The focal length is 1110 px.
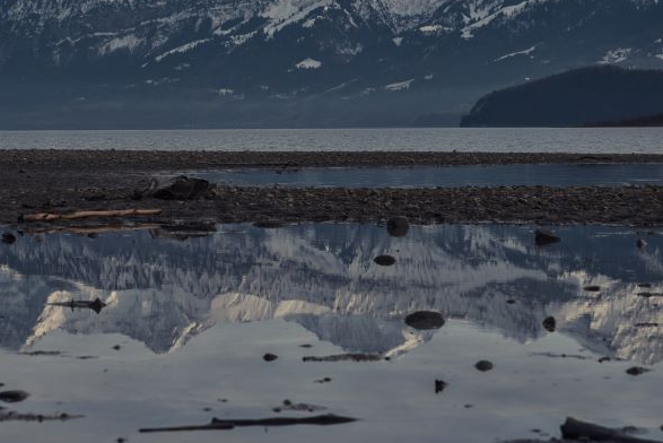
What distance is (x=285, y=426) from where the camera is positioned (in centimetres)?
1306

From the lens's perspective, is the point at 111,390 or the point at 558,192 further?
the point at 558,192

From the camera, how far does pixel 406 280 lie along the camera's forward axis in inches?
1016

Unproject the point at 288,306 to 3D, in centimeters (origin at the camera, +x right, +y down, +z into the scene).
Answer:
(-85, 167, 2198)

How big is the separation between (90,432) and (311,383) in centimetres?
364

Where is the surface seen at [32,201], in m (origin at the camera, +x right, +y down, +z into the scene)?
(-13.05, -0.84, 47.77)

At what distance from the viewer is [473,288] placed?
24.7 meters

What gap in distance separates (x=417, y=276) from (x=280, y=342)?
862 cm

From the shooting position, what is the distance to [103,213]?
39.2m

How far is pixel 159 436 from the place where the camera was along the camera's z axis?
41.1 feet

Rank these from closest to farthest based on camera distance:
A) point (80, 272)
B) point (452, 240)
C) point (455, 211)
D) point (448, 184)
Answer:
1. point (80, 272)
2. point (452, 240)
3. point (455, 211)
4. point (448, 184)

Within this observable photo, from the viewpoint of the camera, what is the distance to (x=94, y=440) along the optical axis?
1237cm

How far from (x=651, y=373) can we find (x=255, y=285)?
34.3 feet

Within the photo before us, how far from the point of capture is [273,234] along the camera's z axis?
36097mm

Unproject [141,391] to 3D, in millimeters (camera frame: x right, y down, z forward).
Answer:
(-2527, 2257, 14813)

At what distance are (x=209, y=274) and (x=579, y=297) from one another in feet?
28.0

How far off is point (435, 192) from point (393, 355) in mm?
39174

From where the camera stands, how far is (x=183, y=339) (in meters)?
18.6

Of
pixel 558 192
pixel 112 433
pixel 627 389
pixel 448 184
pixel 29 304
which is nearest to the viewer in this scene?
pixel 112 433

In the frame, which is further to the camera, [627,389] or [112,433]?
[627,389]

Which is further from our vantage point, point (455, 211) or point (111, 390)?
point (455, 211)

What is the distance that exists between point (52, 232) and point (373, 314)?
58.1ft

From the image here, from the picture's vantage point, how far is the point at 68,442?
40.1 ft
